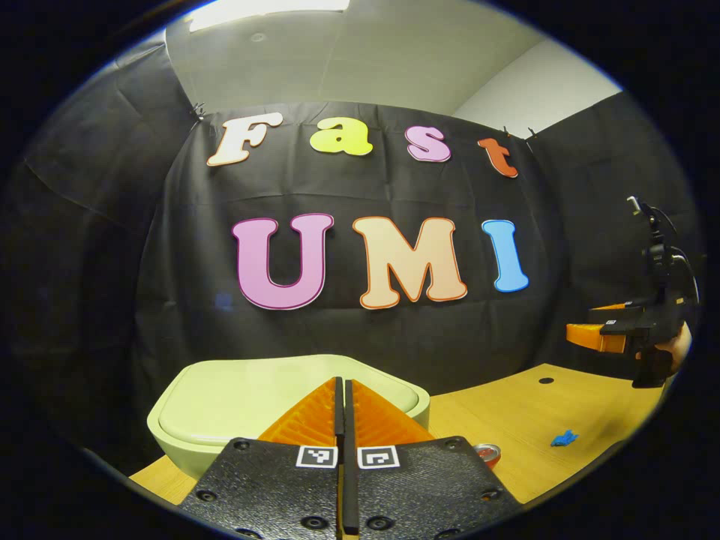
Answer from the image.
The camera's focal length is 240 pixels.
Prompt: which of point (475,151) and point (436,257) does the camera see from farther away
Reply in plain English.
Response: Point (475,151) is the farther one.

Prompt: Estimate how far from the lens point (491,215) is. Reply in plain English.
Response: Its depth is about 76.2 cm.

Prompt: Could you tell me how far apart point (411,130) and point (410,179) really are? Reply in plain English.
Response: Best guess: 30.9 cm.

Prompt: What's the distance to point (411,130) from the camera position? Reply in plain English.
Response: It's 81.0 cm away.

Prompt: Order point (410,179) and point (427,367) by distance to the camera: which is closest? Reply in plain English.
Response: It's point (427,367).

Prompt: Under 100 cm from the camera, point (203,215)?
Response: yep

Prompt: Find the real distance, not the image one, between point (427,367) and point (475,151). Reply in plain English.
Response: I'd say 98.9 cm.

